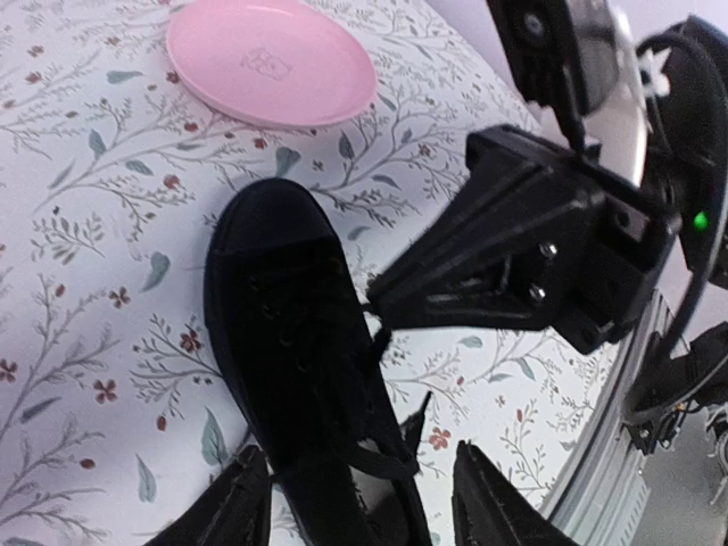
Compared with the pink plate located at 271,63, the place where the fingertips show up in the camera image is lower.
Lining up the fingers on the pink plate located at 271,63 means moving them 8.4 centimetres to the left and 12.1 centimetres up.
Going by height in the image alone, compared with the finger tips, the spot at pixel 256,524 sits lower.
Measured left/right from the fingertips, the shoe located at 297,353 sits 3.2 centimetres to the left.
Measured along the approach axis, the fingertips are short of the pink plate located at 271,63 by 30.8 centimetres.
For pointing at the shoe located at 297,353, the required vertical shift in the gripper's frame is down.
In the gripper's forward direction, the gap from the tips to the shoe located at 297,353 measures 8.8 centimetres.
